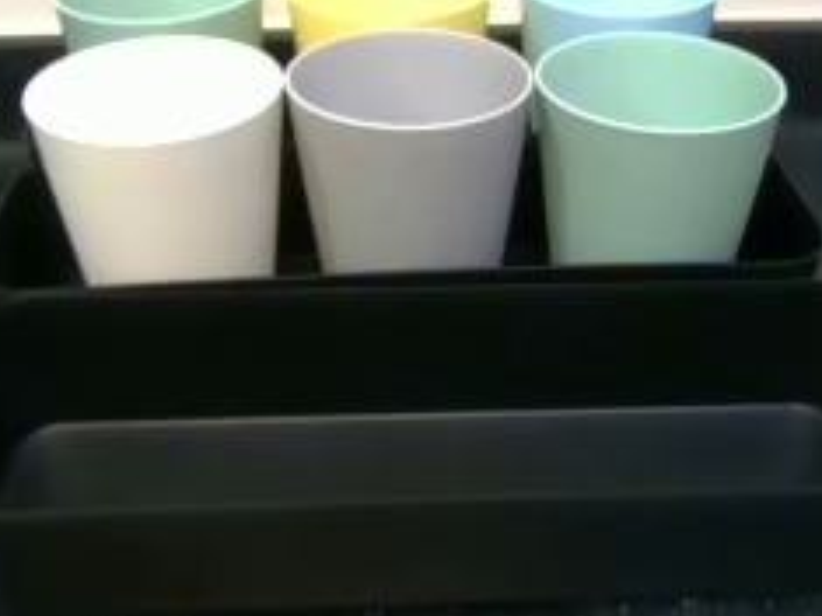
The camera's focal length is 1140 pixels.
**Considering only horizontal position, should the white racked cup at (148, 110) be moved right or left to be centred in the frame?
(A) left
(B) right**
B

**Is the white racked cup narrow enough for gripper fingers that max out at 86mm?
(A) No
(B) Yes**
B

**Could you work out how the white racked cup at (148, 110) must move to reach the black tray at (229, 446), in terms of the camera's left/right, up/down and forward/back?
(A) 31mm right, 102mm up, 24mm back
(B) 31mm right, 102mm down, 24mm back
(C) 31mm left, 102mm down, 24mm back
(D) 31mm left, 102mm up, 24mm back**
B

